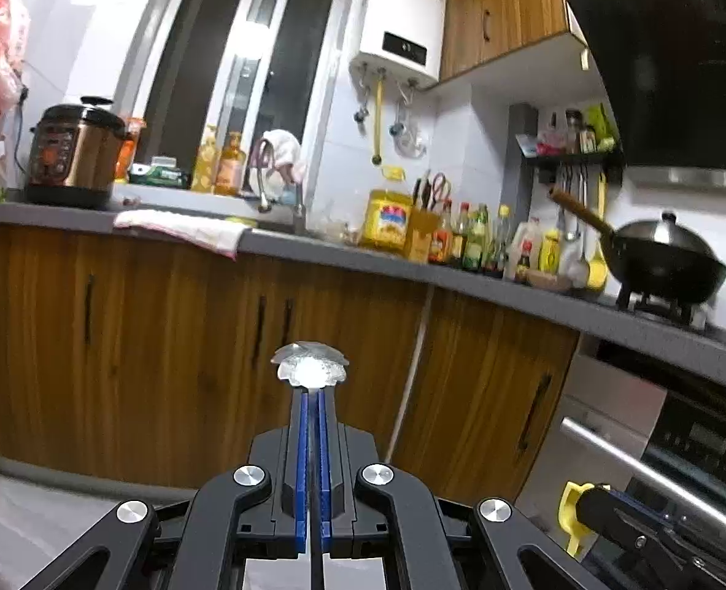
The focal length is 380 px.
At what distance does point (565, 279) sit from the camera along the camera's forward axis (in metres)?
1.119

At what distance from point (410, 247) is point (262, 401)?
791 millimetres

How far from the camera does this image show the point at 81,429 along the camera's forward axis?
2.328ft

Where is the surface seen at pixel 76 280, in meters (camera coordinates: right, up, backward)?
(-0.624, 0.038, -0.657)

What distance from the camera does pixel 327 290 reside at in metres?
0.899

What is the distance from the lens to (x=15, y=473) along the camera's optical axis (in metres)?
0.640

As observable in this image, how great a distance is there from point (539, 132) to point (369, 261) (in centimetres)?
90.4

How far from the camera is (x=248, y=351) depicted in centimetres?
84.9

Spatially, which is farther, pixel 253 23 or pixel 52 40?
pixel 253 23

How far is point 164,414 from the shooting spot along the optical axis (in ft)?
2.602

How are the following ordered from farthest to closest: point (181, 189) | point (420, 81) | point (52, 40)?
point (420, 81) > point (181, 189) > point (52, 40)

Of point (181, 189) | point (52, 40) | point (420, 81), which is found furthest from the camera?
point (420, 81)

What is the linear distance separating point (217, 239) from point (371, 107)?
0.991 m

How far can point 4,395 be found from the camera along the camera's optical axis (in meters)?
0.604

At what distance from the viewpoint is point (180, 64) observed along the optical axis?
1.226 m

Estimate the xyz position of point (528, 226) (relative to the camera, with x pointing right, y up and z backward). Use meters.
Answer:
(0.613, 0.254, -1.290)

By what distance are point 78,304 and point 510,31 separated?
147.9cm

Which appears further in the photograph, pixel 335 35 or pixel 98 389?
pixel 335 35

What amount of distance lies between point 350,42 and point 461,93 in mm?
499

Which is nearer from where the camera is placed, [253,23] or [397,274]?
[397,274]

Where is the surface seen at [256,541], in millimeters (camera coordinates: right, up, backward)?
(-20, -50, -62)

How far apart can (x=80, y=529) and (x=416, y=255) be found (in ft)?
4.591

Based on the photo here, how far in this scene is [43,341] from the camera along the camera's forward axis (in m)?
0.640
